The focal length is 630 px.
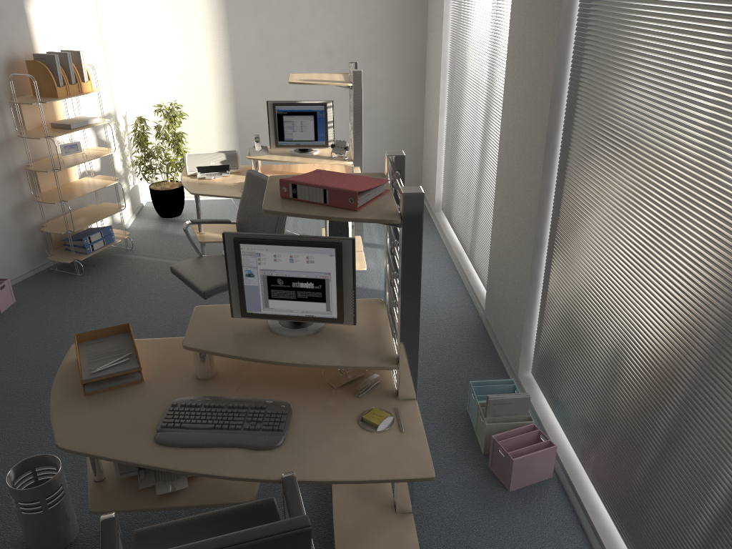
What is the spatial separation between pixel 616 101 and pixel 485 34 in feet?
7.05

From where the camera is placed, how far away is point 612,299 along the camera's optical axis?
264 centimetres

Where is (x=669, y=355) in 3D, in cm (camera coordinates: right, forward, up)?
(106, 222, -28)

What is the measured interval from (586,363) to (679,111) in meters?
1.26

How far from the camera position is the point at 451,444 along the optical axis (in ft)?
10.8

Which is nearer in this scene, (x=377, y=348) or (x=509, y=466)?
(x=377, y=348)

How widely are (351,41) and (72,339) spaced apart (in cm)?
386

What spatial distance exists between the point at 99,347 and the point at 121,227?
3.65 meters

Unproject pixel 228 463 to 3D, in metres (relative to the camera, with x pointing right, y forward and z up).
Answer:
(-0.46, 2.13, -0.64)

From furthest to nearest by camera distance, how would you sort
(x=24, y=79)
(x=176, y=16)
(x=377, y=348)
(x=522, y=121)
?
1. (x=176, y=16)
2. (x=24, y=79)
3. (x=522, y=121)
4. (x=377, y=348)

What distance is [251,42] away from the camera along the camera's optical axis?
20.4 feet

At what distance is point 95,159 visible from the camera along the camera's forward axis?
5.06 m

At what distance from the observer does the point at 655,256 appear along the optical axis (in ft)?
7.52

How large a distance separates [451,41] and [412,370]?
3944 mm

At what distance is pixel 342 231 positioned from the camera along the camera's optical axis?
4861 mm

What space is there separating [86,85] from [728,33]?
4.53 m

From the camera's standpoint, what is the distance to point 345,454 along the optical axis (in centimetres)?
217

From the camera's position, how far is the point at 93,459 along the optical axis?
262 cm

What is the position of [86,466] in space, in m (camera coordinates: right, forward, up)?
(-1.40, 3.16, -0.96)

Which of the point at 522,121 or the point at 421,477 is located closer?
the point at 421,477

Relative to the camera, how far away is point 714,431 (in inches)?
77.9

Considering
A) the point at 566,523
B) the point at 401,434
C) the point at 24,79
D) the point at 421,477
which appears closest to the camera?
the point at 421,477

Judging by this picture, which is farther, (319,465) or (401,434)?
(401,434)
